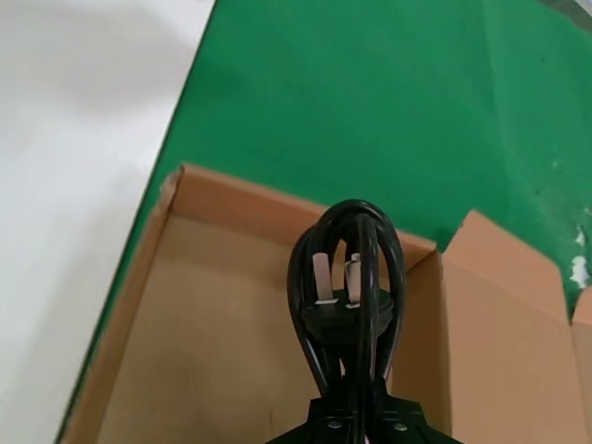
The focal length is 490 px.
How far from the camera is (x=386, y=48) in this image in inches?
18.67

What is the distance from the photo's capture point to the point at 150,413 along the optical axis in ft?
0.88

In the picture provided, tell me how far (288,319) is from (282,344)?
0.66 inches

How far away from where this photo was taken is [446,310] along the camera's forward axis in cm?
30.5

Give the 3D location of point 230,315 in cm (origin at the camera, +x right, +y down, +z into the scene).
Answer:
(-4.0, 5.8, 30.7)

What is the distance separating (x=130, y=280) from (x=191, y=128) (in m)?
0.14

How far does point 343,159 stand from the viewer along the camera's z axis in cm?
39.4

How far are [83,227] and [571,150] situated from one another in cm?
49.3

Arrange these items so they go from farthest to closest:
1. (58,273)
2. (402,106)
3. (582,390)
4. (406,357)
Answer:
(402,106), (582,390), (406,357), (58,273)

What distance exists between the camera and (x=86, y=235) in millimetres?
292

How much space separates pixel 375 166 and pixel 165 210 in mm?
186

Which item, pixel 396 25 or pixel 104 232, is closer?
pixel 104 232

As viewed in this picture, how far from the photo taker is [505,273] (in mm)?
358

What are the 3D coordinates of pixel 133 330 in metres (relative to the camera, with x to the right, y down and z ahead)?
(-0.091, 0.061, 0.282)

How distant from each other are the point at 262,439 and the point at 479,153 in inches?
12.87

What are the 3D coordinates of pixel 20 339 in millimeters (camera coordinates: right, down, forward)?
(-138, 59, 257)

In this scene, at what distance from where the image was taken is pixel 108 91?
34.1 cm

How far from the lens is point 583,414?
368 mm

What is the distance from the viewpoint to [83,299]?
27.6 centimetres

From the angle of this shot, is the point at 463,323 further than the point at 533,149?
No

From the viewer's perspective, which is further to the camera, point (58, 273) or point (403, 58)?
point (403, 58)

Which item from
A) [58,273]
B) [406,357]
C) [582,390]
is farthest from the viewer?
[582,390]

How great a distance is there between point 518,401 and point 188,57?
1.135ft
